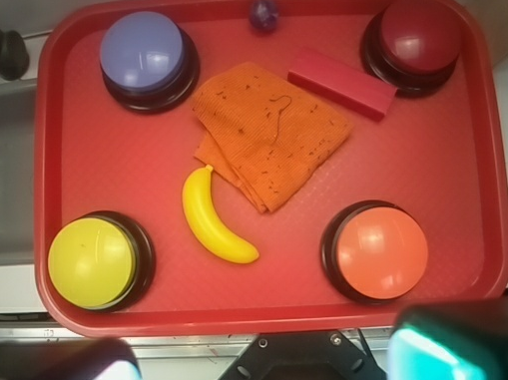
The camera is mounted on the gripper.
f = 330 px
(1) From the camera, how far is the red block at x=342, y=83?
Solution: 27.0 centimetres.
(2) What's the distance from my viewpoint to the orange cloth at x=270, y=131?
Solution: 25.7 centimetres.
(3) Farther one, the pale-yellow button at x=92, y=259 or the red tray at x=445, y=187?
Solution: The red tray.
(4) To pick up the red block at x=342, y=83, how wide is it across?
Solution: 3.1 centimetres.
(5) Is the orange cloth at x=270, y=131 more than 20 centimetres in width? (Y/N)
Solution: N.
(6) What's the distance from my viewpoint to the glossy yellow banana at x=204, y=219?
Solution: 25.6 centimetres.
